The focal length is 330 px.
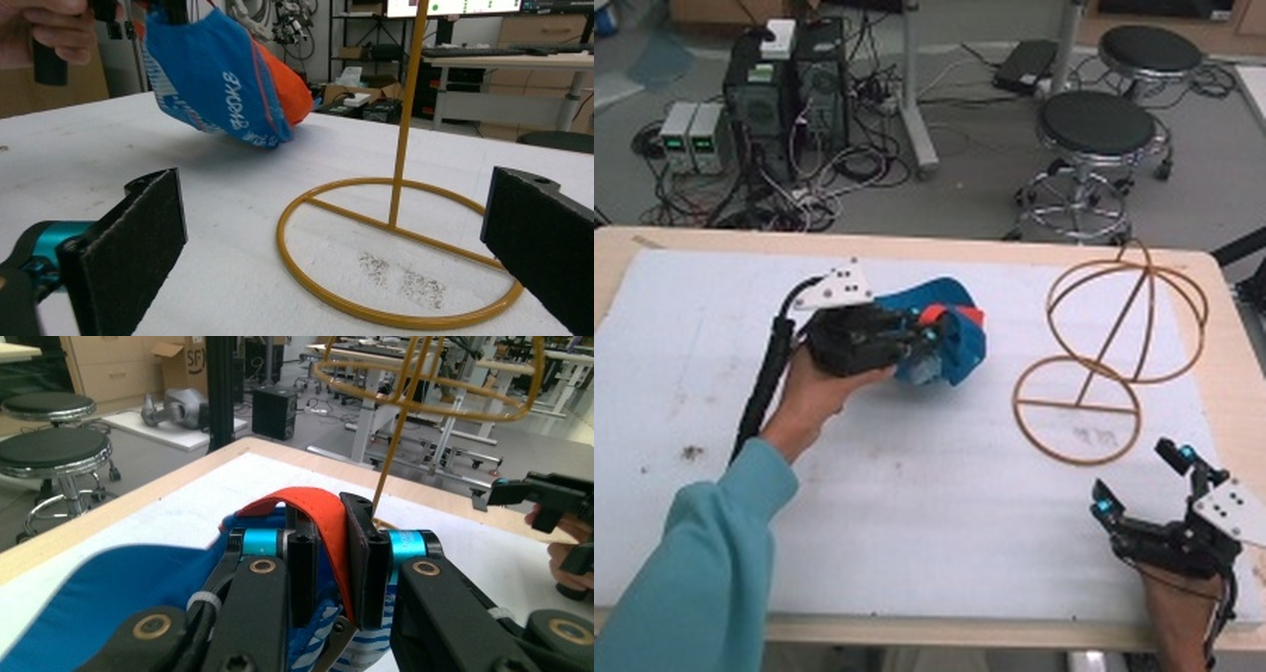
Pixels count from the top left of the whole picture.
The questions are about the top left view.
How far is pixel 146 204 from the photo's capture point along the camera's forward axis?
74mm

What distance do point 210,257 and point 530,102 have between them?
1.931 metres

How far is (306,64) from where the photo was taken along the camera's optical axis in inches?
138.34

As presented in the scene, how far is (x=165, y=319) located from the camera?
6.50 inches

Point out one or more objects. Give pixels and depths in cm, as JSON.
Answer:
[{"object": "cap", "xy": [219, 70], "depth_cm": 27.9}]

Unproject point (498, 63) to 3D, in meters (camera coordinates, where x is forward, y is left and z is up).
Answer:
(1.245, -0.768, 0.399)

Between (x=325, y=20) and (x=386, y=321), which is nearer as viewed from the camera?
(x=386, y=321)

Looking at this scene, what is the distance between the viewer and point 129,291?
0.067 m

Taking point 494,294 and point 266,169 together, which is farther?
point 266,169

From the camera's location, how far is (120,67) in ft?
7.056

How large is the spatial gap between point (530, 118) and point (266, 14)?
87.43 inches

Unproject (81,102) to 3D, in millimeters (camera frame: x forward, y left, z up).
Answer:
(1783, 1172, 355)

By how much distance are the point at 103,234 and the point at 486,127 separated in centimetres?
276.6

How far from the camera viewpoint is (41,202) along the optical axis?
0.905 feet

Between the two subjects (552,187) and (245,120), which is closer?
(552,187)

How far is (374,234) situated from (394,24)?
324.8 cm

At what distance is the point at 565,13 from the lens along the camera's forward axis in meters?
1.442

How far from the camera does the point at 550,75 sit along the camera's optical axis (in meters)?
2.024
